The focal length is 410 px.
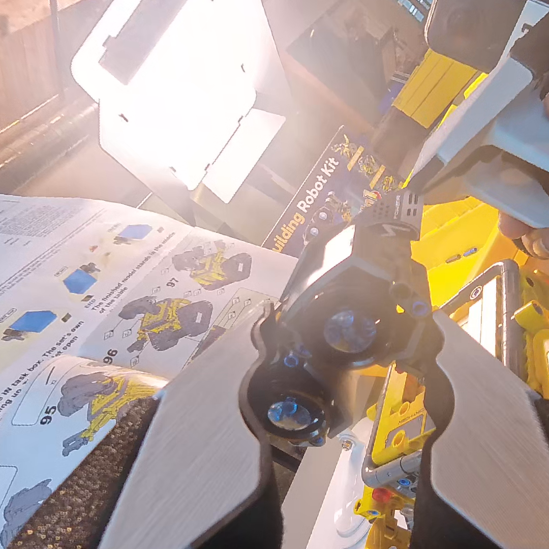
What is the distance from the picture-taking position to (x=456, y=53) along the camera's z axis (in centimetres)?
26.4

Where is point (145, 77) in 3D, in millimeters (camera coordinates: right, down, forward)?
(-124, -197, 524)

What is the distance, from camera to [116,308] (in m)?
0.386

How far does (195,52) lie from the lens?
63.1 centimetres

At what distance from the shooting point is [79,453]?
0.258 meters

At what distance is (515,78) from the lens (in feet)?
0.518

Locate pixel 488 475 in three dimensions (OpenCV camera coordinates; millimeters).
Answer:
(39, 37, 63)

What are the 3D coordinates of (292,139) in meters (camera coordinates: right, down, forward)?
(0.045, -0.214, 0.760)

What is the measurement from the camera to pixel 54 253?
451mm

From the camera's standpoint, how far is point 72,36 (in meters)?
4.056

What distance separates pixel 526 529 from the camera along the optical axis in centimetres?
5.2

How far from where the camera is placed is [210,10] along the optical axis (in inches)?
24.05
